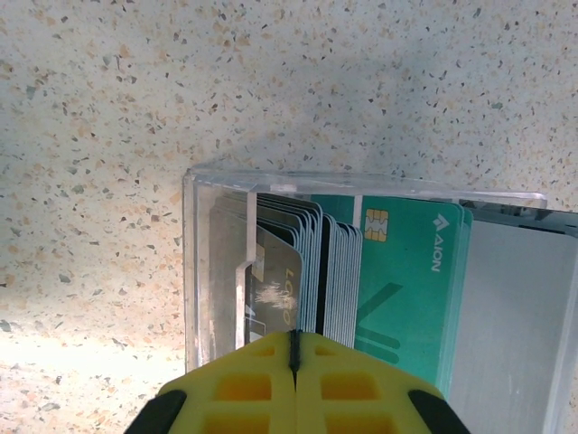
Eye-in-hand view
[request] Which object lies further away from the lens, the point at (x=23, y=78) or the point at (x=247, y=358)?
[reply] The point at (x=23, y=78)
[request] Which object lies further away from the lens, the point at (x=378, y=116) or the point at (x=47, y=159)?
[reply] The point at (x=378, y=116)
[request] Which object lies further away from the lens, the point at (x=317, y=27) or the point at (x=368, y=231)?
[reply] The point at (x=317, y=27)
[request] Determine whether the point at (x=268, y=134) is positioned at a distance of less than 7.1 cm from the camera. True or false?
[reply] False
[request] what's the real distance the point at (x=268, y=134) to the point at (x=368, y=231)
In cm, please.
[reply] 5.9 cm
